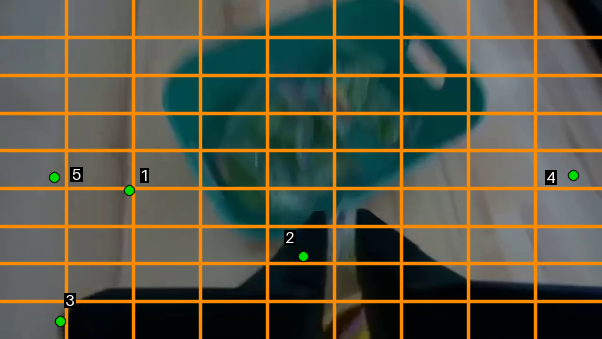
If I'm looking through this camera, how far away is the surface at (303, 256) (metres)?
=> Approx. 0.071 m.
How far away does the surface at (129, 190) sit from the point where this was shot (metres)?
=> Approx. 0.188 m.
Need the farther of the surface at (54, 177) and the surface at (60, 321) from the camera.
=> The surface at (54, 177).
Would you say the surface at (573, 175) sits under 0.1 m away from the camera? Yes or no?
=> No.
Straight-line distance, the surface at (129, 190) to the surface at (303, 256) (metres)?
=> Approx. 0.160 m.
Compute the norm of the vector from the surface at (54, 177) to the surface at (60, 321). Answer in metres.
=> Approx. 0.084 m.
